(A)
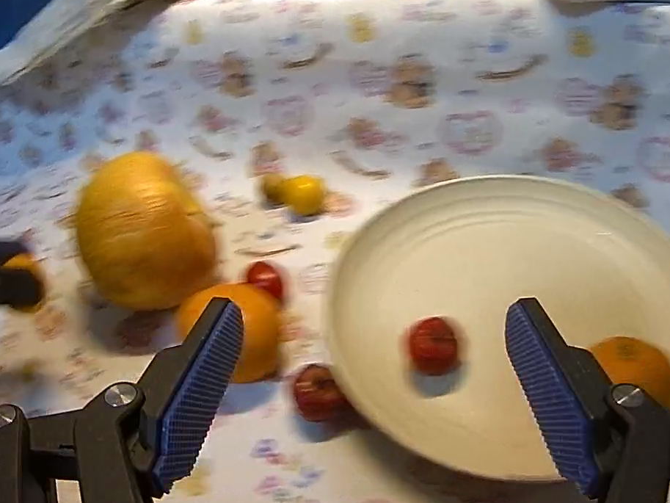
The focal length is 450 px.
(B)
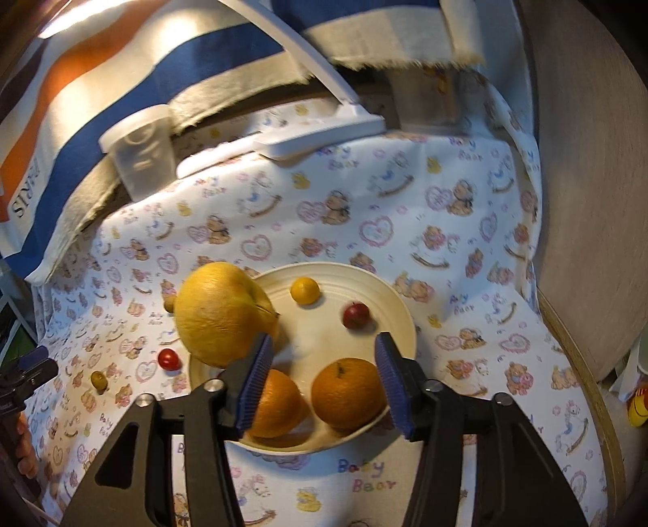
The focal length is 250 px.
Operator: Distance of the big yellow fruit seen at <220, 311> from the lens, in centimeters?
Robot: Approximately 15.4cm.
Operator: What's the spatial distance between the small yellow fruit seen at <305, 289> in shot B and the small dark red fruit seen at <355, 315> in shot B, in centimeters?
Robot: 6.0cm or so.
